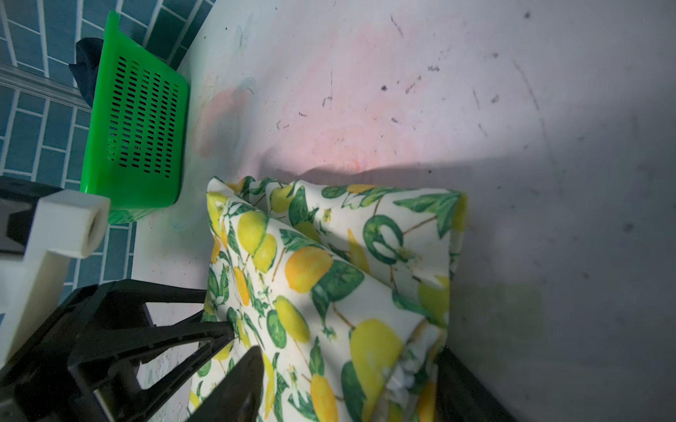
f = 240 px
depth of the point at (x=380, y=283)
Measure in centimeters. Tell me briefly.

Roughly 8.3cm from the viewpoint.

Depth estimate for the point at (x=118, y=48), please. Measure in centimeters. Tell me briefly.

30.0cm.

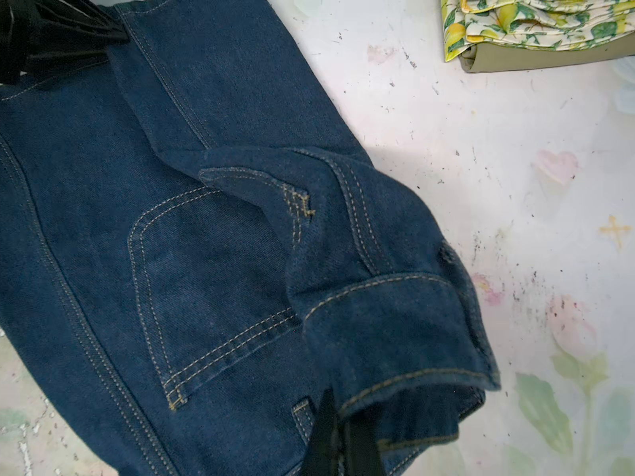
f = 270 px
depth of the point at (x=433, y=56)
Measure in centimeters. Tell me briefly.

Roughly 27.3cm from the viewpoint.

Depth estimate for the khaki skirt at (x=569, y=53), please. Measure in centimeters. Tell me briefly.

24.8cm.

